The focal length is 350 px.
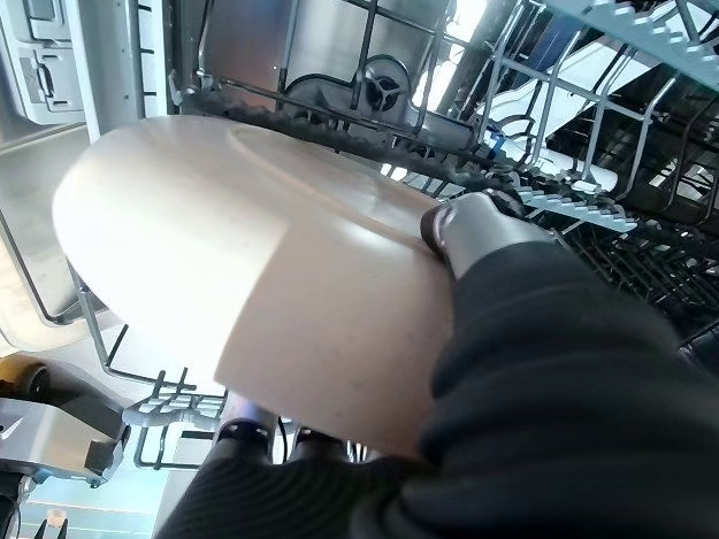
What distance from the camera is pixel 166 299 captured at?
0.081 m

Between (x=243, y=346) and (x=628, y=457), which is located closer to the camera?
(x=628, y=457)

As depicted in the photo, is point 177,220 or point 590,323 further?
point 177,220

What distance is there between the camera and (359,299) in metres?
0.080

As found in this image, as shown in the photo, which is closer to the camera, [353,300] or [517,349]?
[517,349]

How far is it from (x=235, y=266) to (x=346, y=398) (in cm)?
3.9

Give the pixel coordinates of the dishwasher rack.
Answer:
(590, 190)

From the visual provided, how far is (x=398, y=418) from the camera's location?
0.078 metres

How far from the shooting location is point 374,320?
0.260 feet

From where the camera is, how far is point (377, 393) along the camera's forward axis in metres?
0.078

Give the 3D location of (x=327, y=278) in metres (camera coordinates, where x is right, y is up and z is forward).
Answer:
(-0.007, -0.002, 0.081)

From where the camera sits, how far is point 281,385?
7.8 centimetres

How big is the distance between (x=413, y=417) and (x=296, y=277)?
0.135 ft

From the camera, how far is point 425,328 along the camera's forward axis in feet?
0.265

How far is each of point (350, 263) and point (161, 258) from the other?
0.045 m

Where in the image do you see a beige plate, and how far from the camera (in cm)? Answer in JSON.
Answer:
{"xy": [254, 258], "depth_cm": 8.0}

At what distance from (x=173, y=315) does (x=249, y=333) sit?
19mm

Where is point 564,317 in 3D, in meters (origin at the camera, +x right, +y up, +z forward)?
(0.028, -0.007, 0.049)

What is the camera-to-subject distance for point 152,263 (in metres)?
0.082
